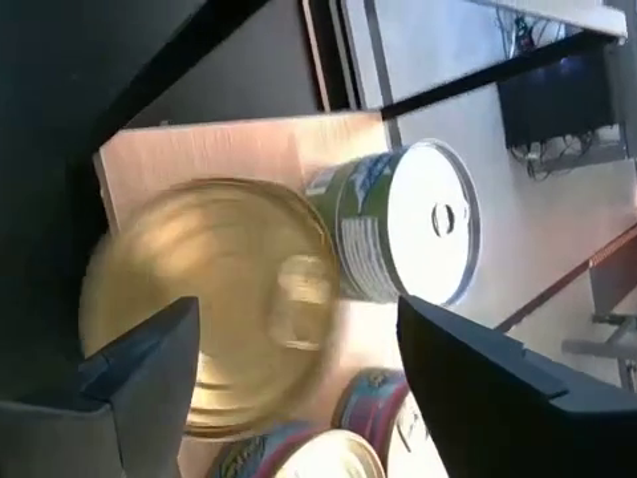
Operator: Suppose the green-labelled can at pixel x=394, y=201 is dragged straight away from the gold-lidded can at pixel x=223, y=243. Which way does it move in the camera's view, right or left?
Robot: right
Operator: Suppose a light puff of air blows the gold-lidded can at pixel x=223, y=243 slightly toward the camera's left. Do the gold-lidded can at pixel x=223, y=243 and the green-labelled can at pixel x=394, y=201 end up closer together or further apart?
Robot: further apart
